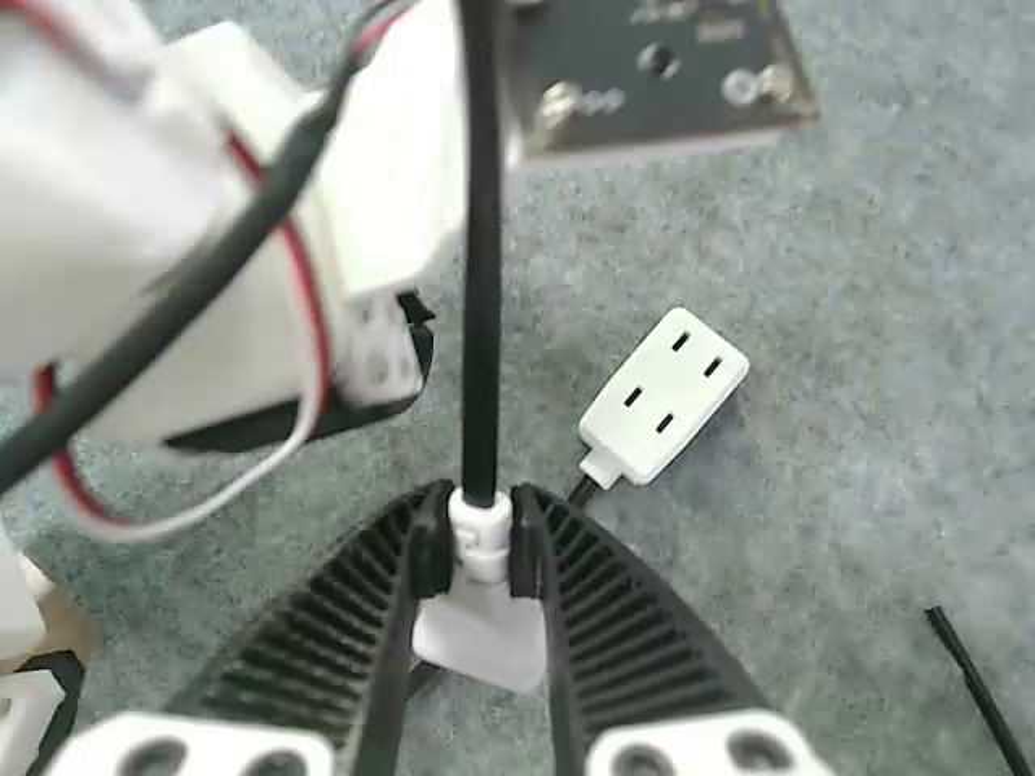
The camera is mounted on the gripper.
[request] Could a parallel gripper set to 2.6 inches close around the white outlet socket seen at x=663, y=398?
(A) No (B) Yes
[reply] (B) Yes
